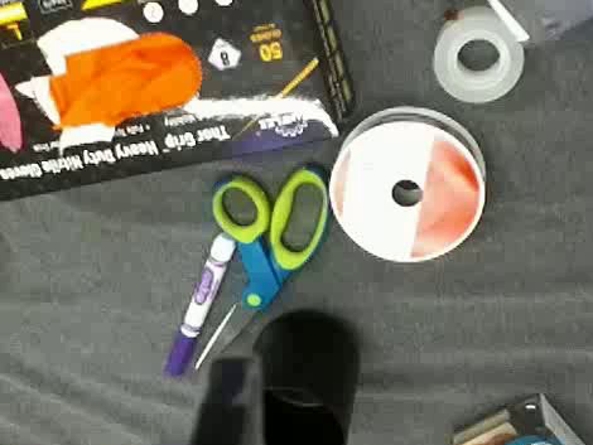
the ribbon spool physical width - 10.2 cm
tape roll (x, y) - <477, 86>
